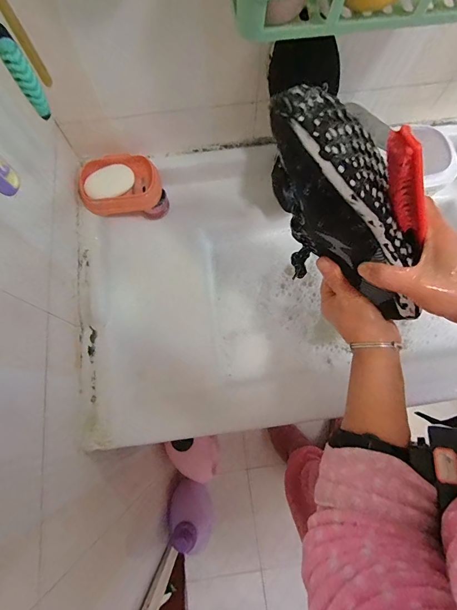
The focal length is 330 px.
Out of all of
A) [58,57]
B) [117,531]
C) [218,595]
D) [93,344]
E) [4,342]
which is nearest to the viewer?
[4,342]

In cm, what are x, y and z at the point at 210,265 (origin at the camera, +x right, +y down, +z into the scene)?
(-3.2, -7.2, 60.5)

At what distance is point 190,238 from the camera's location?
1.980ft

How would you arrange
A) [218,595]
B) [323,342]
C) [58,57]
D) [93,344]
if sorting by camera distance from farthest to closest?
[218,595] → [323,342] → [93,344] → [58,57]

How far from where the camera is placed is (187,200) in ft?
1.957

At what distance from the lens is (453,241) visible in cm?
29.9

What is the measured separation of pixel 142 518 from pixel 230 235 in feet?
2.304

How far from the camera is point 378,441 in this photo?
0.314 m

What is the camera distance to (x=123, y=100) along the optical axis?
477 mm

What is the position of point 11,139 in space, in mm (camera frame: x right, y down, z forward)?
(-245, -187, 374)

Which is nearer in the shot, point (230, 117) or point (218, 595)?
point (230, 117)

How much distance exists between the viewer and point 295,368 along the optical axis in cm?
56.0

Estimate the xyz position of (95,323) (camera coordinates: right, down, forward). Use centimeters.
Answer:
(-20.6, 2.9, 51.6)

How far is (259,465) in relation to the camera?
3.801ft

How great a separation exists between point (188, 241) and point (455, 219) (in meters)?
0.485

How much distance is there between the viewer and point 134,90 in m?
0.469

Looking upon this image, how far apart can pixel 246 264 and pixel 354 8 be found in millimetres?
373

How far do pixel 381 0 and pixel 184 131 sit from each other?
341 mm

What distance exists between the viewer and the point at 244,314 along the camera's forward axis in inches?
23.23

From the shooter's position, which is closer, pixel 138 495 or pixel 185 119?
pixel 185 119

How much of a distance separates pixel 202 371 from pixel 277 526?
874 mm

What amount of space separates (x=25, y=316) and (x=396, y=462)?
401 mm

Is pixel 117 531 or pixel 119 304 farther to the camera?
pixel 117 531
